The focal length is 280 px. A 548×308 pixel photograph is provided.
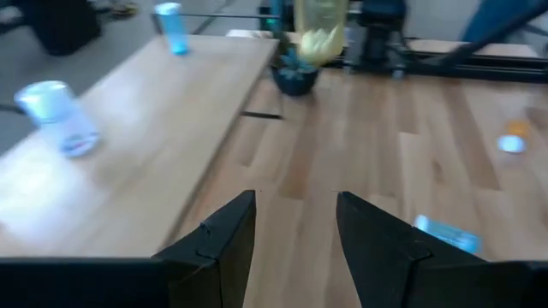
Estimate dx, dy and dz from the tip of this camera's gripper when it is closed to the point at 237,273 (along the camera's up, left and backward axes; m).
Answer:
(-0.012, 0.020, 0.036)

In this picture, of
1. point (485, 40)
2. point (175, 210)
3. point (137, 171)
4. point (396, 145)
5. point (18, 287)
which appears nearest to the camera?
point (18, 287)

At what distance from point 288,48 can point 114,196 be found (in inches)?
15.11

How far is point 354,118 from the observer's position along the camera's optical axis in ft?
1.65

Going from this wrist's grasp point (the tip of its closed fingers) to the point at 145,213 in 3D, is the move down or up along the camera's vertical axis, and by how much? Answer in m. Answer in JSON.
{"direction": "down", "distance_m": 0.023}

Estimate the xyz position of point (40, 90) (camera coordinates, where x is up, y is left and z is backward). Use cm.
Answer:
(5.4, 19.1, -22.3)

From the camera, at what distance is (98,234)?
194mm

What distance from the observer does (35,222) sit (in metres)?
0.20

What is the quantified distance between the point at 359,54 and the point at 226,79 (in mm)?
401

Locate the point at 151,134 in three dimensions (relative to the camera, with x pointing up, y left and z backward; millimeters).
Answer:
(21, 121, -269)

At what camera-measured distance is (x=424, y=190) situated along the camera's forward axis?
38.2 cm

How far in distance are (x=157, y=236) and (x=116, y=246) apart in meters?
0.03

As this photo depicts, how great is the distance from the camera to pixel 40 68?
8.478 feet

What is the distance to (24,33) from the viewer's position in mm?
3126

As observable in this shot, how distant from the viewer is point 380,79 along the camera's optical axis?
1.949 ft

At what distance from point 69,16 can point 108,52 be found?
54.0 centimetres

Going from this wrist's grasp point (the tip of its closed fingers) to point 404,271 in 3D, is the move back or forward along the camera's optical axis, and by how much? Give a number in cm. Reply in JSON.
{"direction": "back", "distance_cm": 4.7}

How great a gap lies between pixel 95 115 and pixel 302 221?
0.886 ft

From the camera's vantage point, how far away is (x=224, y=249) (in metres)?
0.06

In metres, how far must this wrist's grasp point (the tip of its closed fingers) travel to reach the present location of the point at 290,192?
0.28

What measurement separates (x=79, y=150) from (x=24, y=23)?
3593 mm

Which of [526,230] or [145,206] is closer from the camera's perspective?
[145,206]

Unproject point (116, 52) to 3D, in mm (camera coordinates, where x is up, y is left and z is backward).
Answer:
(1040, 1592, -2749)

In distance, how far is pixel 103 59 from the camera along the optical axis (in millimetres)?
2656

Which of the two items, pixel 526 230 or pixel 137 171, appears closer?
pixel 137 171

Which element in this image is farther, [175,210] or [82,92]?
[82,92]

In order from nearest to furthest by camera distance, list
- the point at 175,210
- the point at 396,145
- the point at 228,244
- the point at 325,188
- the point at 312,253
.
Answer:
1. the point at 228,244
2. the point at 175,210
3. the point at 312,253
4. the point at 325,188
5. the point at 396,145
